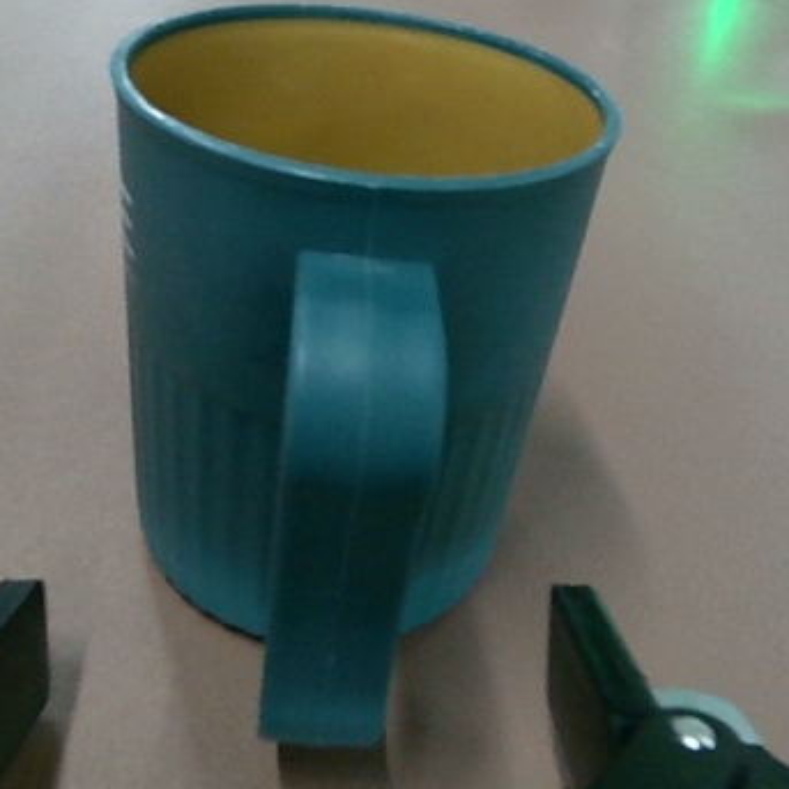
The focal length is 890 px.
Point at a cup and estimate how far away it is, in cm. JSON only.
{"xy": [362, 187], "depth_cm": 11.0}
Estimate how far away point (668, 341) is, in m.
0.258
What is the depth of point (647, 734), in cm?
10.5
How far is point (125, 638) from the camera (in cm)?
15.5
